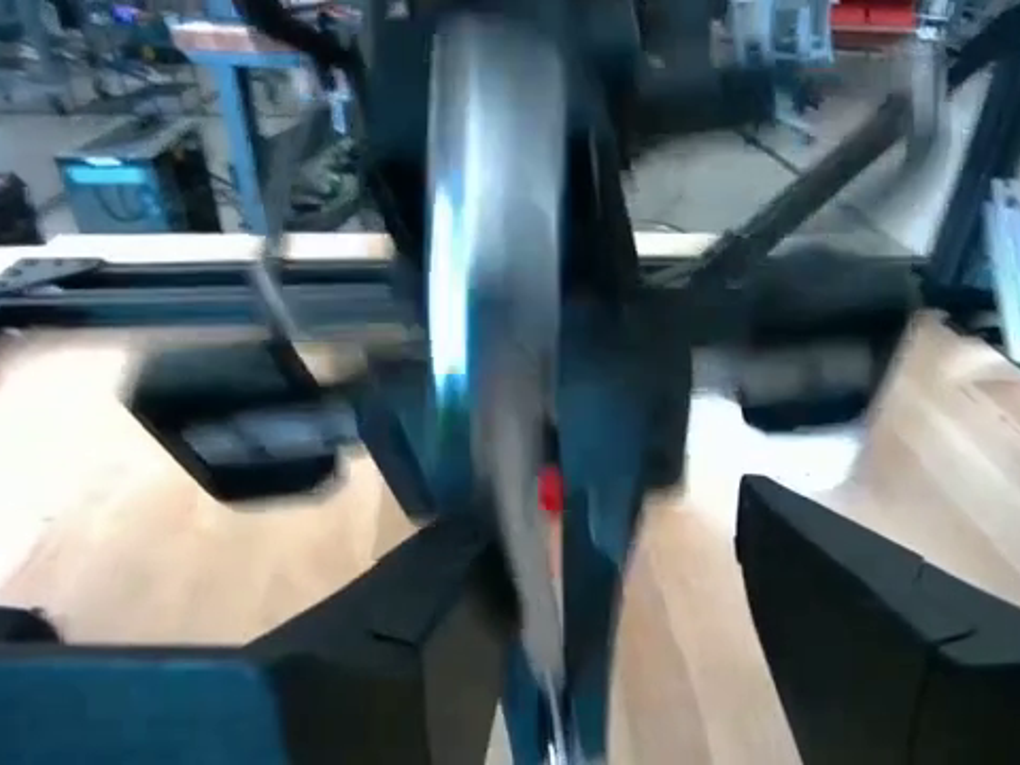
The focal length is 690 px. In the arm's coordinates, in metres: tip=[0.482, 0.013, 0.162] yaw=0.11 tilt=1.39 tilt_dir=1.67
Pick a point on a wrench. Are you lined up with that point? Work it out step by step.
Wrench: at (487, 319)
Where the gripper would land if lowered vertically: (627, 643)
Error right in the picture: about -0.024 m
Error up in the picture: about 0.011 m
Picture right, in the arm's axes = (cos(yaw), sin(yaw)) = (cos(0.11), sin(0.11)) = (0.994, 0.110)
Picture up, in the arm's axes = (-sin(yaw), cos(yaw)) = (-0.110, 0.994)
Move = error right * picture right + error up * picture up = -0.024 * (0.994, 0.110) + 0.011 * (-0.110, 0.994) = (-0.025, 0.008) m
New position = tip + move = (0.482, 0.013) + (-0.025, 0.008) = (0.457, 0.021) m
Length of the move = sqrt((-0.025)^2 + 0.008^2) = 0.026 m
Lined up (within 0.02 m)? 0.026 >= 0.02, so no
